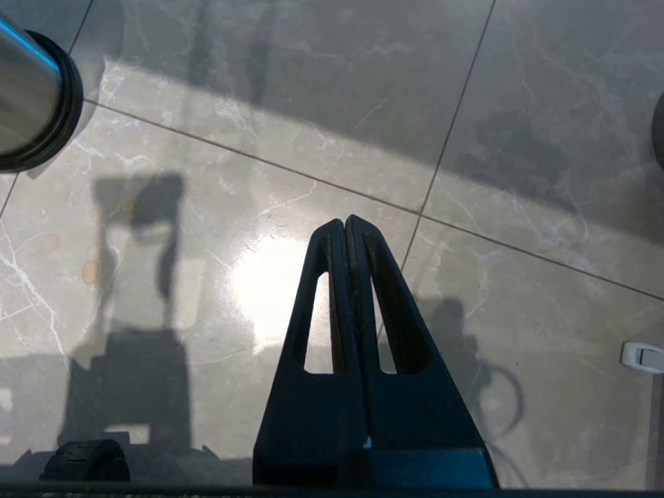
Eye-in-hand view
Operator: More than 0.5 metres between the camera and the surface at x=393, y=94?
(1) No (2) Yes
Robot: (2)
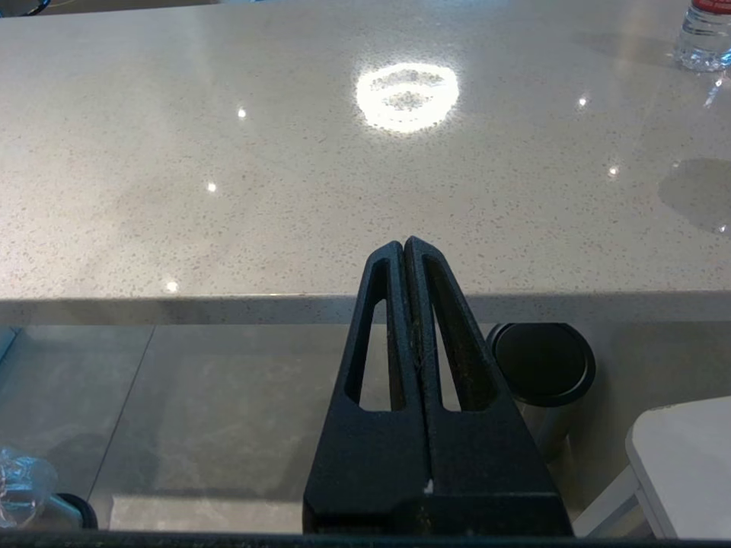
Operator: More than 2 metres between the camera and the black-lidded bin near x=544, y=361?
(1) No (2) Yes
Robot: (1)
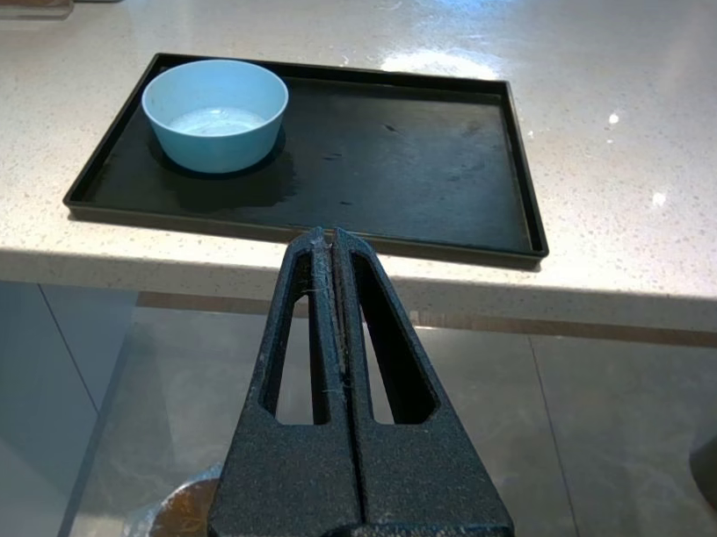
Operator: More than 1.3 metres between the camera and the surface at x=161, y=6?
(1) Yes (2) No
Robot: (2)
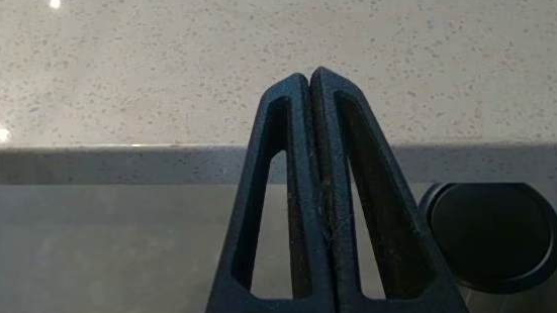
Operator: More than 0.6 metres between the camera and the black-lidded steel bin near x=494, y=238?
(1) Yes (2) No
Robot: (1)
